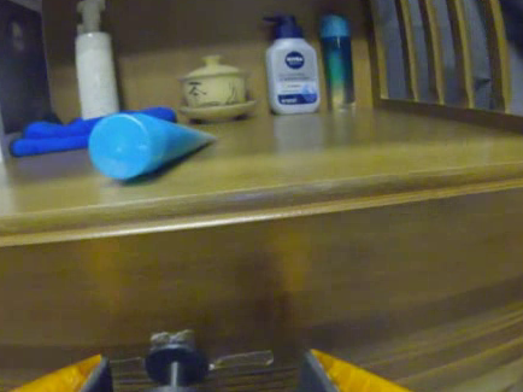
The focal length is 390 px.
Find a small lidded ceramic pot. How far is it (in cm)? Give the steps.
Location: (215, 85)
Edges: (181, 89), (250, 89)
Apparent size = 250 − 181 = 69 px
Physical size ≈ 7.1 cm
Depth = focal length × physical size ÷ apparent size = 390 × 7.1 ÷ 69 = 40.1 cm
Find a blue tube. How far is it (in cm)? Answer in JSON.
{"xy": [144, 140], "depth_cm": 15.3}
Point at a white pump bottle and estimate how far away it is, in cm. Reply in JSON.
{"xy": [95, 65], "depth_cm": 39.0}
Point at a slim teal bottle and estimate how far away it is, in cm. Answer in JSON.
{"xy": [336, 59], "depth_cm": 41.7}
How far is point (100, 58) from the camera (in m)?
0.390
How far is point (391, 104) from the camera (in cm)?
40.8
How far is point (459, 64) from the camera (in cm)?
26.6
